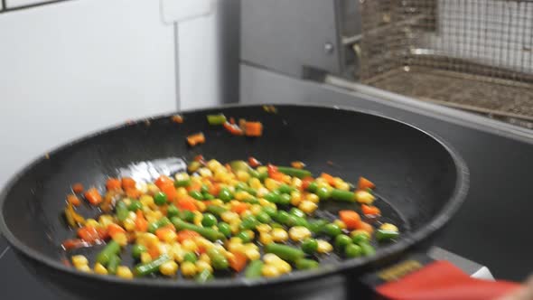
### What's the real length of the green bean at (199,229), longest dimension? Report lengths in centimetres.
3.6 centimetres

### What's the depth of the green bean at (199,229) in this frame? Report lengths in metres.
0.646 metres

